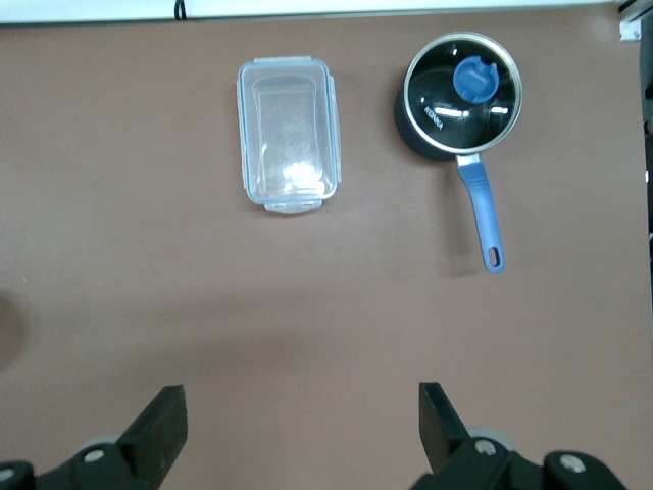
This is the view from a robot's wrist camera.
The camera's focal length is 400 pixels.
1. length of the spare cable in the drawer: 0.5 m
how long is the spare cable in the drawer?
the spare cable is 0.5 m long.
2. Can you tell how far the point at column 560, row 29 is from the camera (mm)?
The camera is 640 millimetres from the point at column 560, row 29.
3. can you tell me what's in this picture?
a clear container with a blue-tinted rim and a lidded pan with a blue handle sit on a brown surface, with two black gripper parts at the bottom edge.
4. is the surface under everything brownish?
yes, it's brown
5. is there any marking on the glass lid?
yes, there's some small white lettering near its edge.
